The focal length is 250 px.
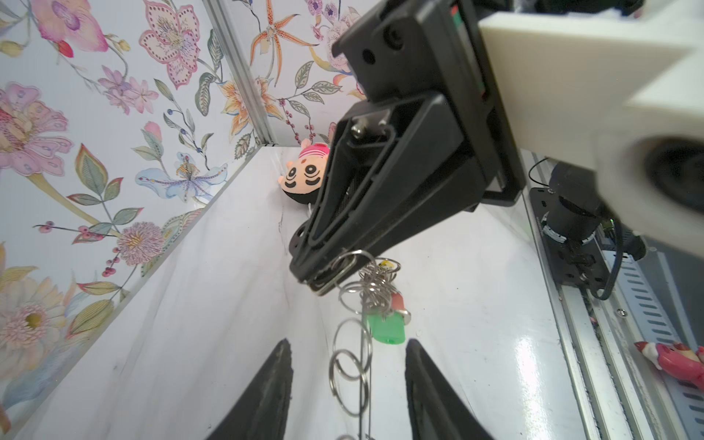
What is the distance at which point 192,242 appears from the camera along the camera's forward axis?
552mm

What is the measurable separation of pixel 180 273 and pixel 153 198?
185 millimetres

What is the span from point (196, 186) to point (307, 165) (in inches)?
13.61

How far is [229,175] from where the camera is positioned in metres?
0.753

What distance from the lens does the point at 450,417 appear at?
60 millimetres

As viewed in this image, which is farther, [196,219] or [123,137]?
[196,219]

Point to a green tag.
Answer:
[387,329]

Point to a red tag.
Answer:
[398,303]

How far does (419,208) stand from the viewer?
0.318 feet

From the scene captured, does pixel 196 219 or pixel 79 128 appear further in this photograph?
pixel 196 219

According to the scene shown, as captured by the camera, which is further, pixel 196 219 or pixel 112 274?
pixel 196 219

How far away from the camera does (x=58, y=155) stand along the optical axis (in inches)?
16.13

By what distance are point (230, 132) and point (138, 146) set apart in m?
0.258

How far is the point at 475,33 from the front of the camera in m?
0.086

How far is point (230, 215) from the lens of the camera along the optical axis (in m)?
0.594

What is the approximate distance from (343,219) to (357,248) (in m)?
0.012

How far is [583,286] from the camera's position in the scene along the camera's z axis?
14.09 inches

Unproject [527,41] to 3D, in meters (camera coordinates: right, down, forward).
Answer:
(0.054, -0.048, 0.074)

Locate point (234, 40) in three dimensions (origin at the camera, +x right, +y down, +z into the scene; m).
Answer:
(-0.309, -0.442, 0.674)
